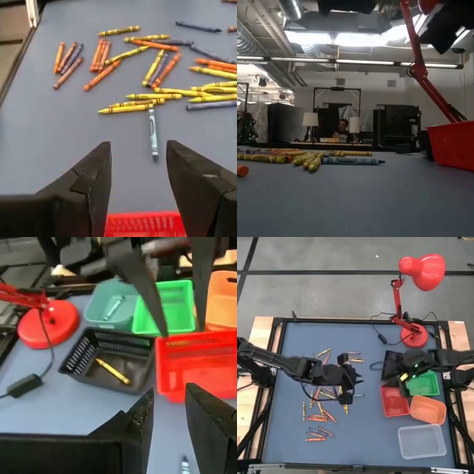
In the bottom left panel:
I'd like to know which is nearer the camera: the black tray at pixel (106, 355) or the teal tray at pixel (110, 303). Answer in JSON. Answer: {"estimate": "black tray"}
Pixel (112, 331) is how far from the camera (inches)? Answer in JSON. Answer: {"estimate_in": 16.2}
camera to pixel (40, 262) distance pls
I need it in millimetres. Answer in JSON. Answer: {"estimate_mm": 2758}
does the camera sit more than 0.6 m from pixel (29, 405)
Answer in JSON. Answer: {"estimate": false}
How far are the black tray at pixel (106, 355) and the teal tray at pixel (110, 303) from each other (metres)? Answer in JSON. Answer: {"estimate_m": 0.163}
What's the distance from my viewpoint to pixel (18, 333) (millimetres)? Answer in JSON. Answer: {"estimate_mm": 530}
